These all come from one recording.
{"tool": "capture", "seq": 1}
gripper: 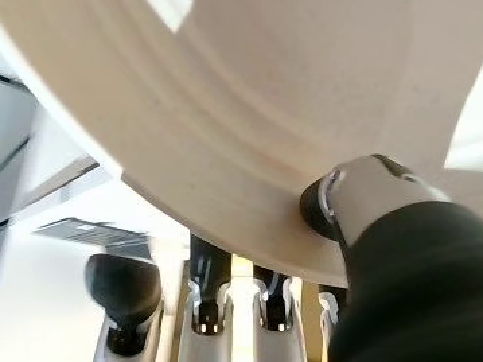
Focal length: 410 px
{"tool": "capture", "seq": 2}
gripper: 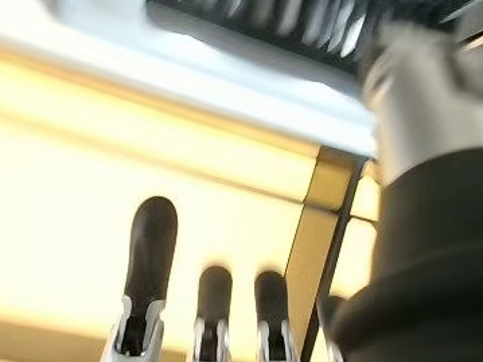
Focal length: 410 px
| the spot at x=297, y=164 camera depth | 0.436 meters |
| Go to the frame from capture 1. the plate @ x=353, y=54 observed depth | 0.133 meters |
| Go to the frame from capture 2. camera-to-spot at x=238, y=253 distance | 0.438 meters |
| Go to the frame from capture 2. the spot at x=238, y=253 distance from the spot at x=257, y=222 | 0.039 meters |
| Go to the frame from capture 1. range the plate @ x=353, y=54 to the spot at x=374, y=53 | 0.007 meters |
